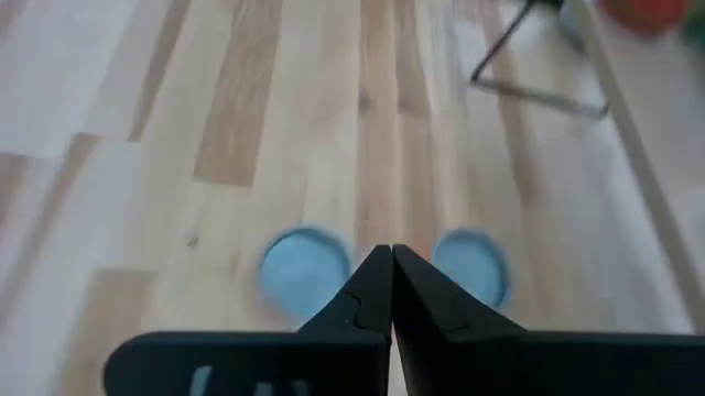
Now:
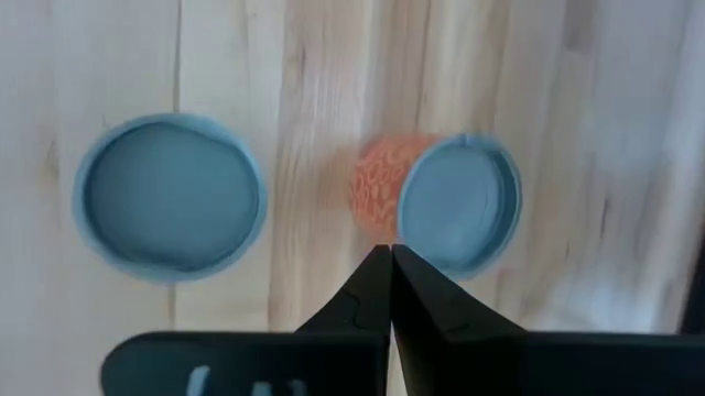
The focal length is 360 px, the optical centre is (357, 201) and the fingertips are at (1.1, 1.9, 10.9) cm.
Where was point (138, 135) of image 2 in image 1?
[287, 240]
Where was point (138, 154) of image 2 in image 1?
[286, 249]
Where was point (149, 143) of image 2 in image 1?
[290, 244]
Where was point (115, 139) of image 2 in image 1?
[275, 242]
